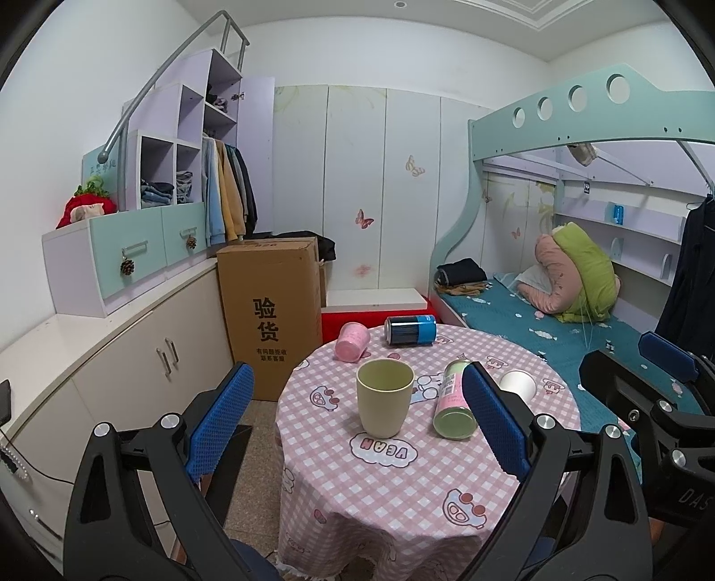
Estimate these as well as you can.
Pick the pink checked cloth at pixel column 413, row 503 as your reference: is the tall cardboard box at pixel column 269, row 281 to the left or to the right in the frame?
left

With the gripper fingers opening to 0.03 metres, is the pink cup at pixel column 353, row 339 too wide to fit between them?
yes

With respect to the tall cardboard box at pixel column 269, row 281, what is the relative position of the pink cup at pixel column 353, row 339 along the camera's left/right, up/down and forward/back axes? Use m. Use signs: + is right and up and forward.
(0.376, -0.133, -0.600)

Judging by the image, which way, down or up, should the pink cup at pixel column 353, row 339 go to reach the pink checked cloth at pixel column 413, row 503?
down

does moving the tall cardboard box at pixel column 269, row 281 to the pink checked cloth at pixel column 413, row 503 mean bringing it closer to the camera or farther from the camera?
closer

